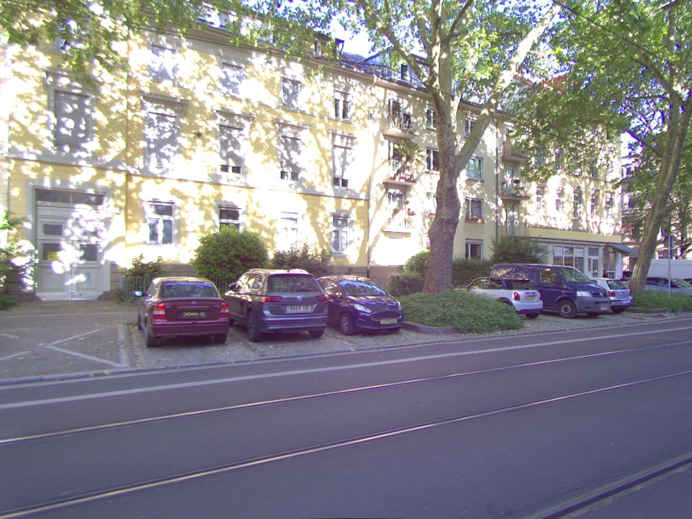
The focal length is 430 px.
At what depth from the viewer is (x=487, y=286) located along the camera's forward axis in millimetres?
15389

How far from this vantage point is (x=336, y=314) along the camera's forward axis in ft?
33.4

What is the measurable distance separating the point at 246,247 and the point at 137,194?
5759 mm

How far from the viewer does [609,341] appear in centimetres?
919

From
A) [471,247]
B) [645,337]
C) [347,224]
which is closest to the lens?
[645,337]

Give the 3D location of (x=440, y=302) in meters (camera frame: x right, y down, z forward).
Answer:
(2.80, 1.25, 12.57)

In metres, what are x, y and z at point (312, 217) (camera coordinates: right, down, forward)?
(-1.78, -2.21, 23.32)

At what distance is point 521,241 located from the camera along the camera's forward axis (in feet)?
104

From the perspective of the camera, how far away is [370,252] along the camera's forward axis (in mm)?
25092

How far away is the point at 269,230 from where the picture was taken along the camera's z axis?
2209 cm

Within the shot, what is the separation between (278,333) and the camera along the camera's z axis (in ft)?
35.3

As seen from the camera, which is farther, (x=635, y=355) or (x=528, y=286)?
(x=528, y=286)

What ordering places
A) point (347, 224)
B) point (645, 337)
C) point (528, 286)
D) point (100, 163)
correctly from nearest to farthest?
point (645, 337) → point (528, 286) → point (100, 163) → point (347, 224)

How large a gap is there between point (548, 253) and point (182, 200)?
27221 mm

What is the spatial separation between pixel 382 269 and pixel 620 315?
1282cm

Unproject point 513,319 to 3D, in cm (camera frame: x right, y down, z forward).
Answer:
(502, 173, 1261)

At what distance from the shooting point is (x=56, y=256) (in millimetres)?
17335

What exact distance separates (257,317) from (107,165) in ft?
41.0

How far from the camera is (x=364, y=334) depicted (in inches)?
429

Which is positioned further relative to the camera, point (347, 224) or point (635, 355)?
point (347, 224)

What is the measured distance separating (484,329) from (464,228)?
715 inches

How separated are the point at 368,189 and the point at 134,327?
1647 cm

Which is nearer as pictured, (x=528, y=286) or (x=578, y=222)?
(x=528, y=286)
